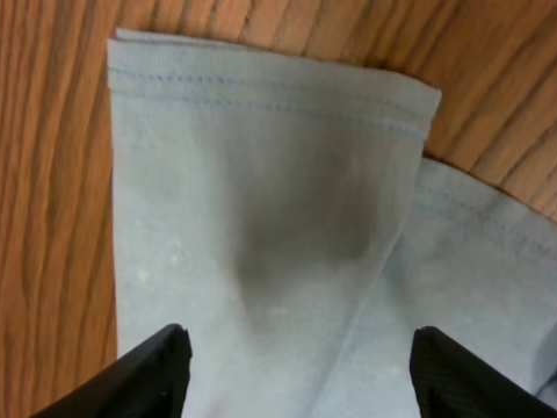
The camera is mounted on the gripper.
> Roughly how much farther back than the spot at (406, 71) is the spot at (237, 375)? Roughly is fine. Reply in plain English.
The additional distance from the camera to the spot at (237, 375), beyond the spot at (406, 71), is 5 centimeters.
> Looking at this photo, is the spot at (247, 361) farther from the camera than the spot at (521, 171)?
yes
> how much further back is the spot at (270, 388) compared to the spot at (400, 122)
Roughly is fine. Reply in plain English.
The distance from the camera to the spot at (270, 388) exceeds that to the spot at (400, 122) by 5 centimeters.
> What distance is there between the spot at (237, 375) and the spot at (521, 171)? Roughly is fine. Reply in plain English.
As the crow flies, the spot at (237, 375) to the spot at (521, 171) is 13 centimeters.
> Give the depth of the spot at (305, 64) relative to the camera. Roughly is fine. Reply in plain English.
The distance between the lens and the spot at (305, 64) is 11 centimeters.
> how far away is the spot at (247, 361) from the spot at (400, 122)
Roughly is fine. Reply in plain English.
Going straight from the spot at (400, 122) to the spot at (247, 361) covers 11 centimeters.
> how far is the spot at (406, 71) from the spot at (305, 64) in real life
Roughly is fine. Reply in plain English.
Measured point to point, the spot at (305, 64) and the spot at (406, 71) are 3 centimeters apart.
